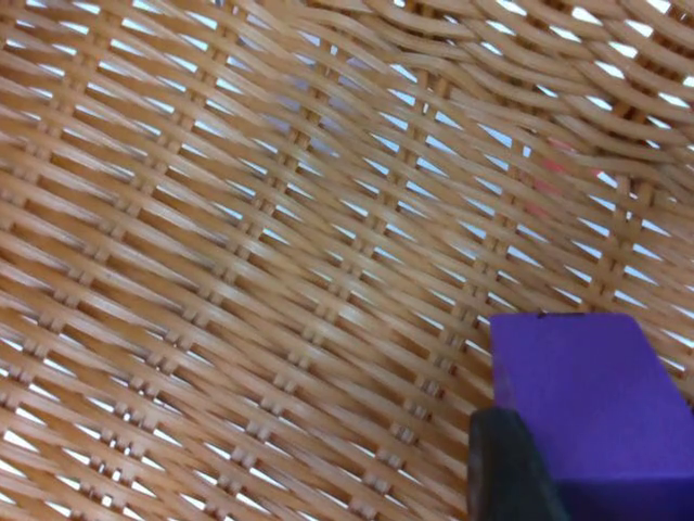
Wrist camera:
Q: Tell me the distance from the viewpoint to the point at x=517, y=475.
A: about 9.0 centimetres
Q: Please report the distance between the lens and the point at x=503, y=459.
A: about 9.5 centimetres
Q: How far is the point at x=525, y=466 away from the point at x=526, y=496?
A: about 0.9 centimetres
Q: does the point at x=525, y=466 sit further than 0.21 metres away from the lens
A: nope
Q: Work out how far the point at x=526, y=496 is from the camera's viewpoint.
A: about 8.5 centimetres
